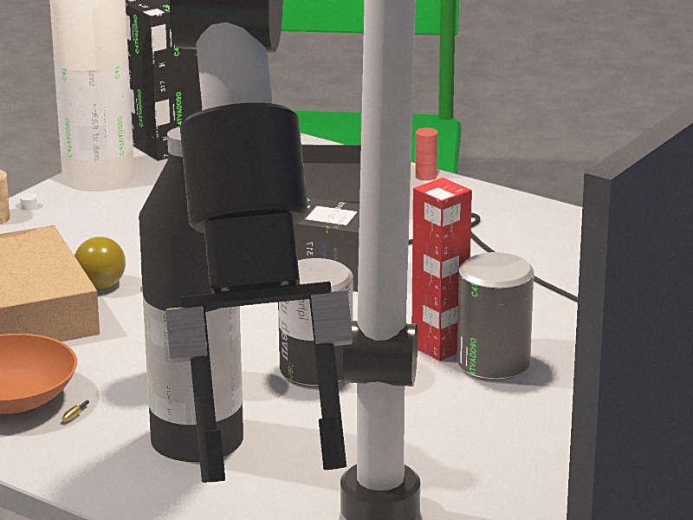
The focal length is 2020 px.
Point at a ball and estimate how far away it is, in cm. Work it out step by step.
Pixel: (101, 261)
Edge pixels: (89, 238), (116, 281)
Size in the image = √((116 - 89)² + (281 - 238)²) = 51 px
Real size ≈ 5.5 cm
Distance = focal length × real size / size in the image = 2020 × 5.5 / 51 = 217.8 cm
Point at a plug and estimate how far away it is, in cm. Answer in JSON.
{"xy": [74, 412], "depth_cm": 194.9}
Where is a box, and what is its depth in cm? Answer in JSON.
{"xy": [158, 77], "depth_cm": 247.7}
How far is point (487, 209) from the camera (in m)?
2.388
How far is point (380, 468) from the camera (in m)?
1.760
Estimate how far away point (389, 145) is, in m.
1.666
